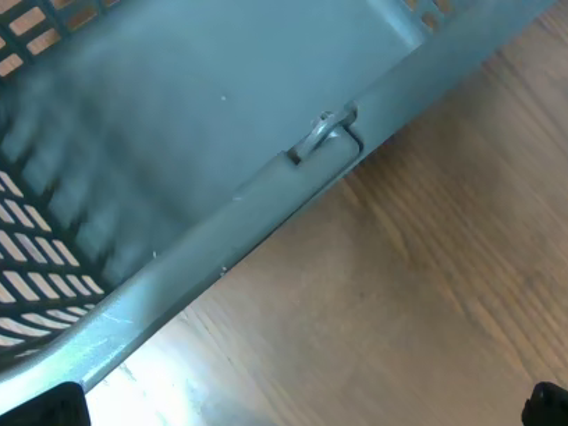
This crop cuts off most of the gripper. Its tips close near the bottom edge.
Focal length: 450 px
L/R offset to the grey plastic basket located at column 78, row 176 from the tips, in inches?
left: 7.5 inches

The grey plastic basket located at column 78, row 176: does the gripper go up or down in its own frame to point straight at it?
down

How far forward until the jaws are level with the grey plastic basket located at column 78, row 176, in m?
0.300 metres

